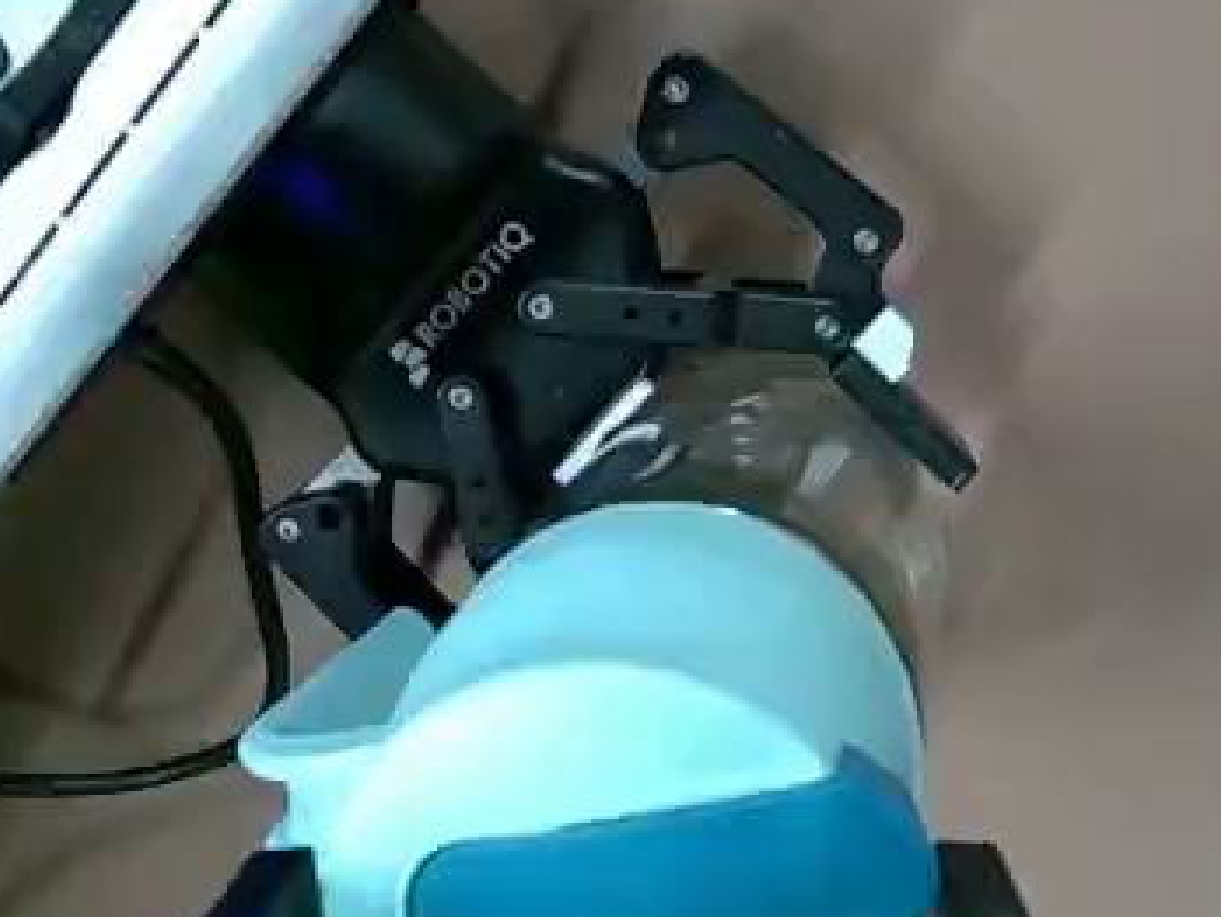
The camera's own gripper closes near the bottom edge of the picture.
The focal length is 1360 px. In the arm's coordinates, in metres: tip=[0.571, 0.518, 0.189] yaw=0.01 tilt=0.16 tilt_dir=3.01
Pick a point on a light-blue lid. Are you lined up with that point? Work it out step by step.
Light-blue lid: at (631, 736)
Spot straight below the gripper: (633, 883)
Error right in the image ~ 0.004 m
Error up in the image ~ 0.024 m
Image right, in the arm's axes = (cos(yaw), sin(yaw)) = (cos(0.01), sin(0.01)) = (1.000, 0.010)
Image up, in the arm's axes = (-sin(yaw), cos(yaw)) = (-0.010, 1.000)
Move = error right * image right + error up * image up = 0.004 * (1.000, 0.010) + 0.024 * (-0.010, 1.000) = (0.004, 0.024) m
New position = tip + move = (0.571, 0.518) + (0.004, 0.024) = (0.575, 0.542) m
Length of the move = sqrt(0.004**2 + 0.024**2) = 0.024 m
Lined up (within 0.02 m)? 0.024 >= 0.02, so no
